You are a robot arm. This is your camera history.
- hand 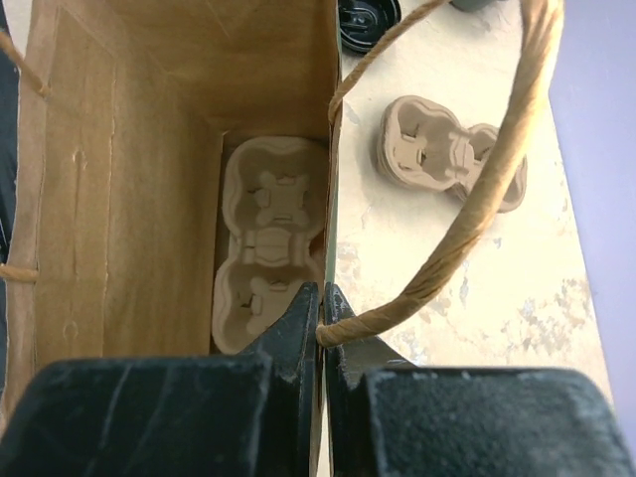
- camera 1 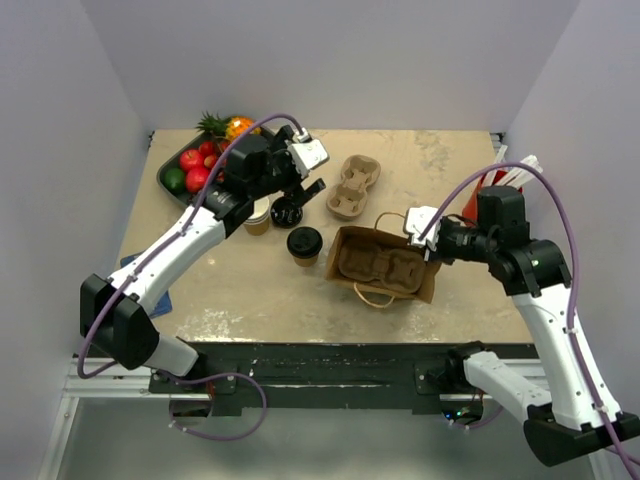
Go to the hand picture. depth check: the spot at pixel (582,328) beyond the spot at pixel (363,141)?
Yes.

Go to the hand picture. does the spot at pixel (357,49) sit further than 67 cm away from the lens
No.

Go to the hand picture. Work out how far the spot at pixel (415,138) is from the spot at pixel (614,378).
52.1 cm.

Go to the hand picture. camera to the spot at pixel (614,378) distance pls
63.1 cm.

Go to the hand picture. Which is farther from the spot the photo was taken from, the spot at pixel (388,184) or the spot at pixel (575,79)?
The spot at pixel (575,79).

